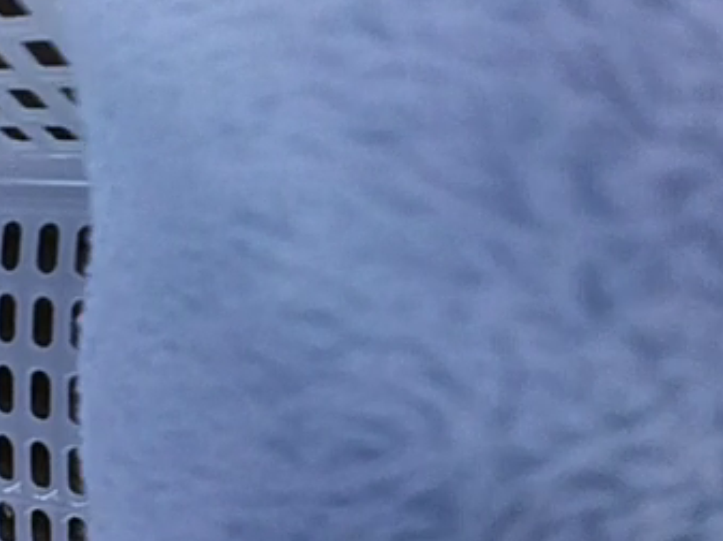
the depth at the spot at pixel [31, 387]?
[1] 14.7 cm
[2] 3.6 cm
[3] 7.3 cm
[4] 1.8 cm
[1]
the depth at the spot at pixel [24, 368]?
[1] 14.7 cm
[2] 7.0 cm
[1]
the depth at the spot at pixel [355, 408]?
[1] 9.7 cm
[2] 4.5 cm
[2]
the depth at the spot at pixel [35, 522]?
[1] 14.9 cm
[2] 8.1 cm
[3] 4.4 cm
[1]
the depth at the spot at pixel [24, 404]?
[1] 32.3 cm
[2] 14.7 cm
[2]
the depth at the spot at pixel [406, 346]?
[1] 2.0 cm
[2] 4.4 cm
[2]
